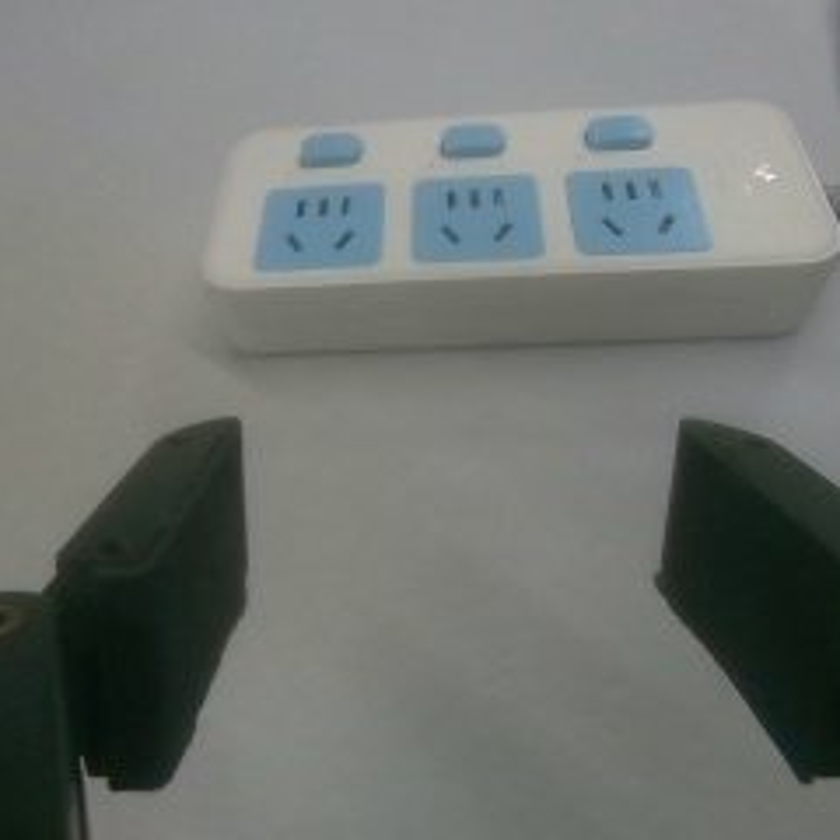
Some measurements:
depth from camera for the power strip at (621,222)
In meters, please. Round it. around 0.20 meters
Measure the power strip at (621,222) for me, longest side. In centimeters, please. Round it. around 16 centimeters
